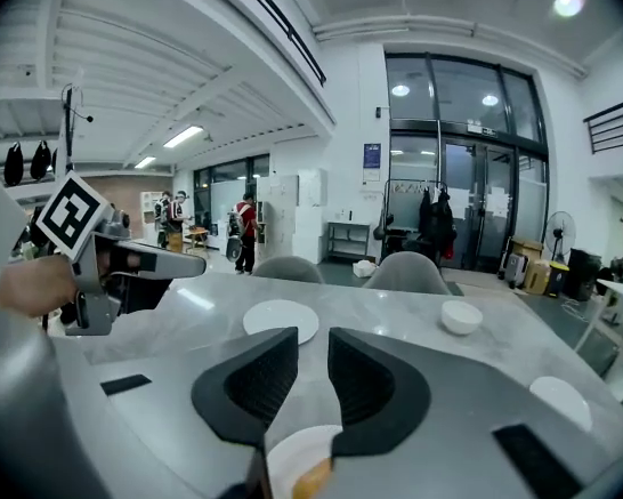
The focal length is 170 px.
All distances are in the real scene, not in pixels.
Point (313, 83) lies at a distance from point (332, 194) of about 1.8 m.
Looking through the camera, point (429, 265) is about 0.7 m away.
Point (239, 271) and point (258, 109) sit about 2.9 m from each other.
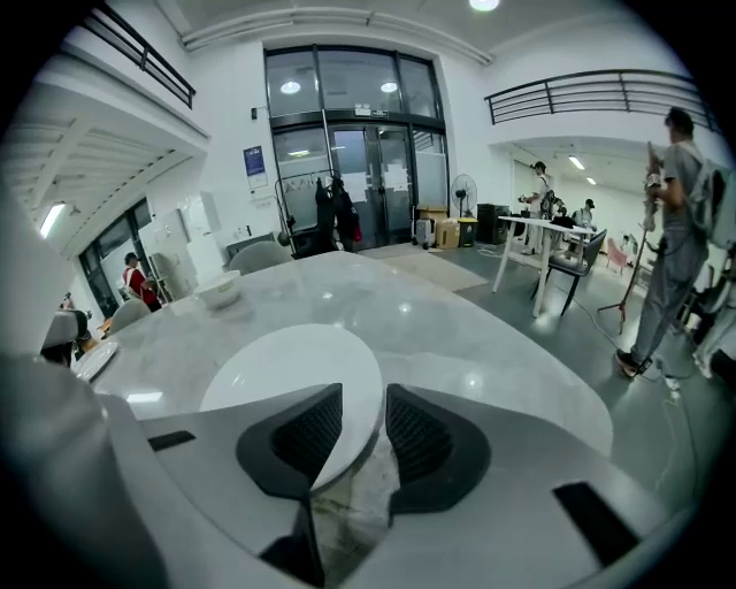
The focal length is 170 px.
Point (344, 150) lies at a distance from point (270, 226) of about 1.9 m.
Looking through the camera, point (254, 152) is about 1.9 m away.
Point (254, 152) and point (267, 359) sit about 3.3 m from each other.
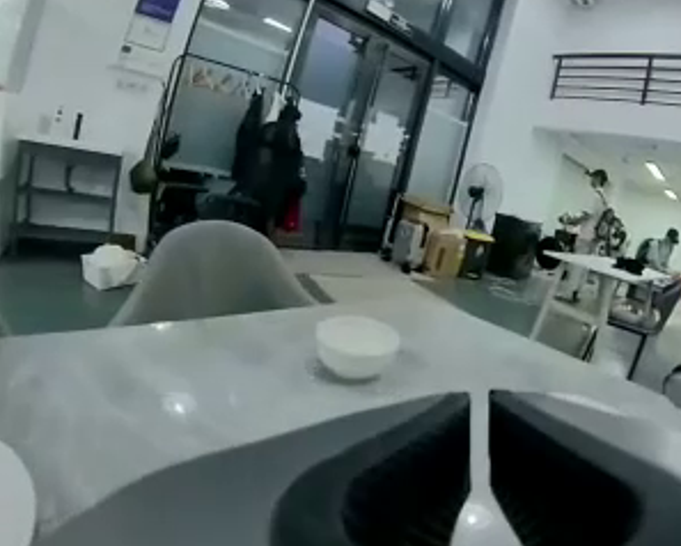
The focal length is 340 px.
Point (356, 232) lies at a distance from point (315, 276) of about 1.2 m.
Looking through the camera, point (356, 232) is about 4.0 m away.
Point (384, 102) and point (202, 122) sit about 1.9 m from each other.
